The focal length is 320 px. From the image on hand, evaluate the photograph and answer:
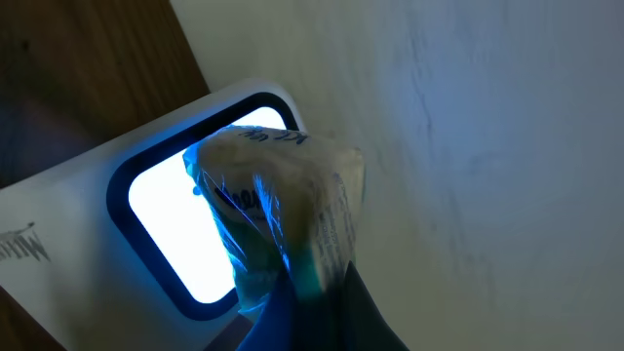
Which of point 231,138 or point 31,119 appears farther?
point 31,119

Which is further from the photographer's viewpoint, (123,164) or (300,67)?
(300,67)

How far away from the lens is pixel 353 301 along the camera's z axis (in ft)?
0.22

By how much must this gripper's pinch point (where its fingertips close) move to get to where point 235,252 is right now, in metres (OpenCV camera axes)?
(-0.024, -0.010, 0.007)

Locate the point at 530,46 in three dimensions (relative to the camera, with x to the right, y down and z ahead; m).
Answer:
(0.102, -0.059, 0.144)

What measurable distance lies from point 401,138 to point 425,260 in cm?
9.2

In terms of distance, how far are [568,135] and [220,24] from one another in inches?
8.17

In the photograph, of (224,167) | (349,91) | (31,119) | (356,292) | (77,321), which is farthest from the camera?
(349,91)

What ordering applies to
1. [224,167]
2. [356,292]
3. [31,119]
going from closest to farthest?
1. [356,292]
2. [224,167]
3. [31,119]

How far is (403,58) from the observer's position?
0.554 ft

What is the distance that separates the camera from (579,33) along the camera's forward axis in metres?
0.14

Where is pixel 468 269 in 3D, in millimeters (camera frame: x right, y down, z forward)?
(106, 64, 209)

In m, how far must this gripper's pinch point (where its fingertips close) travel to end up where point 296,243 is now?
0.03

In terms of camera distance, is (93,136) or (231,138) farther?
(93,136)

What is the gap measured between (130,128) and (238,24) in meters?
0.09

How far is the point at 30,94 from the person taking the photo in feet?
0.45

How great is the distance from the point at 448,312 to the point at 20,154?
0.27 metres

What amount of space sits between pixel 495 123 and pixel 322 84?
3.89 inches

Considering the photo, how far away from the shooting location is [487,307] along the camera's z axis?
217 millimetres

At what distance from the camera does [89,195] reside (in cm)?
9.8

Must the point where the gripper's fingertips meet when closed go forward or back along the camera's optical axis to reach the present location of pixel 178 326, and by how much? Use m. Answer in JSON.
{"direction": "forward", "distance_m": 0.025}

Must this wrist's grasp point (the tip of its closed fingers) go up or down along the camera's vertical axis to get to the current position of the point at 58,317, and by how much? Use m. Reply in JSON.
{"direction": "down", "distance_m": 0.019}

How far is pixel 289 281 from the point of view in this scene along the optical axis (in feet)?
0.26

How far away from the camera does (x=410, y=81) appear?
172 mm

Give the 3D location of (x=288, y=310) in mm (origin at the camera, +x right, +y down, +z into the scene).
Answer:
(-4, 28, 66)

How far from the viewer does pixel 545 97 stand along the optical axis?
0.491ft
